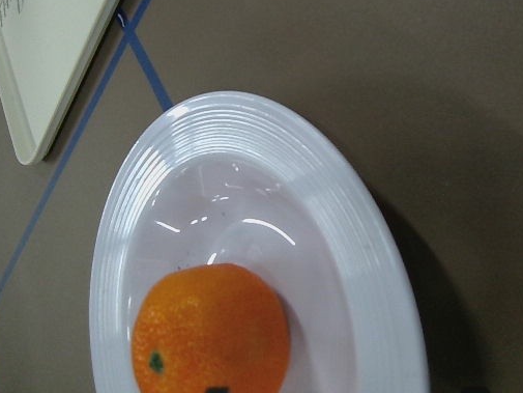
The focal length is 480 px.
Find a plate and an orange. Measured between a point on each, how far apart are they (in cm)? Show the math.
Plate: at (231, 179), depth ≈ 22.5 cm
Orange: at (210, 330), depth ≈ 17.6 cm
Difference across the image ≈ 5.1 cm
Depth difference = 22.5 − 17.6 = 4.9 cm
Distance = √(difference across the image² + depth difference²) = √(5.1² + 4.9²) = 7.1 cm
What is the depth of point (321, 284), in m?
0.196
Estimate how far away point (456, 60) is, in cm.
18.2
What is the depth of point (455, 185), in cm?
17.9
